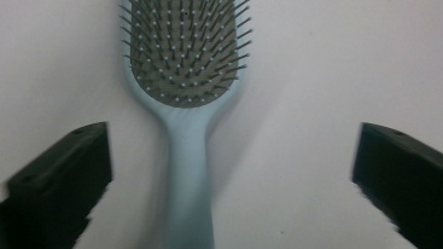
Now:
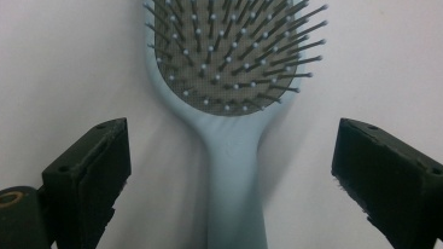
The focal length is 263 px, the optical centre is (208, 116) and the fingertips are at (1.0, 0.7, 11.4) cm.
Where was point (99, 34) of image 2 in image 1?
[89, 46]
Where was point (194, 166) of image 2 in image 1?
[160, 149]
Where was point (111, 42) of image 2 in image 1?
[98, 52]
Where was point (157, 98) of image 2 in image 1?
[132, 95]
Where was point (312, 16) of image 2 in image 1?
[243, 25]
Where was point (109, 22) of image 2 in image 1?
[97, 37]
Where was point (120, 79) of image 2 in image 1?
[104, 80]
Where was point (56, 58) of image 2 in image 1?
[54, 64]
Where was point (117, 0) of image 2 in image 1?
[104, 20]
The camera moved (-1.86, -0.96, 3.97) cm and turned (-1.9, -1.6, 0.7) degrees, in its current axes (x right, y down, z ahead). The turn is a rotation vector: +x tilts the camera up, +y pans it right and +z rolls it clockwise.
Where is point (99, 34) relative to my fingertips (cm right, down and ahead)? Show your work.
In image 1: (89, 46)
Lens distortion: small
Corrected for the turn = (89, 46) rotated by (1.9, 1.6, -0.7) degrees = (96, 39)
Disparity in y = 39 − 34 = 5 px, too small to triangulate
Estimated depth ≈ 12.8 cm
Right of the camera = (x − centre x) × depth ÷ focal length = (99 − 208) × 12.8 ÷ 263 = -5.3 cm
Down from the camera = (y − centre y) × depth ÷ focal length = (34 − 116) × 12.8 ÷ 263 = -4.0 cm
Offset = (right, down, depth) − fingertips = (-5.3, -4.0, 12.8) − (1.0, 0.7, 11.4) = (-6.3, -4.7, 1.4) cm
Between the fingers? no
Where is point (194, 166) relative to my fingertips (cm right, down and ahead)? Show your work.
In image 1: (160, 149)
Lens distortion: small
Corrected for the turn = (160, 149) rotated by (1.9, 1.6, -0.7) degrees = (168, 141)
Disparity in x = 168 − 194 = -26 px
Pixels from centre = 168 − 208 = -40 px
Depth = (focal length × move right − pixels from centre × move ahead) ÷ disparity = (263 × (-1.86) − (-40) × 3.97) ÷ (-26) = (-489.18 − (-158.8)) ÷ (-26) = -330.38 ÷ (-26) = 12.7 cm
Right of the camera = (x − centre x) × depth ÷ focal length = (194 − 208) × 12.7 ÷ 263 = -0.7 cm
Down from the camera = (y − centre y) × depth ÷ focal length = (166 − 116) × 12.7 ÷ 263 = 2.4 cm
Offset = (right, down, depth) − fingertips = (-0.7, 2.4, 12.7) − (1.0, 0.7, 11.4) = (-1.7, 1.7, 1.3) cm
Between the fingers? no
